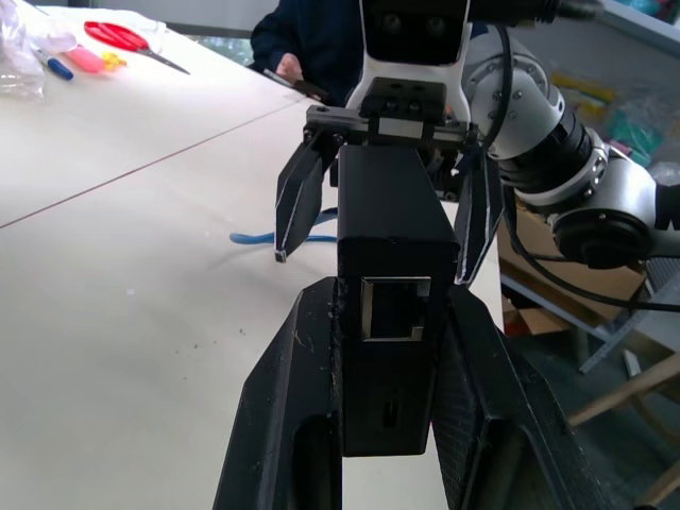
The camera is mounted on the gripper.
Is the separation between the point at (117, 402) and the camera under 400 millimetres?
Yes.
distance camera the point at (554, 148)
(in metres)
0.262 metres.
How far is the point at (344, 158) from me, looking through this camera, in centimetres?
11.1 centimetres.
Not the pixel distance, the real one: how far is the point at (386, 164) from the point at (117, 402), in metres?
0.179 metres.
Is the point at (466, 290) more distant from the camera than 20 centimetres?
No.
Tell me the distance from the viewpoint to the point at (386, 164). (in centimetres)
10.9 centimetres.
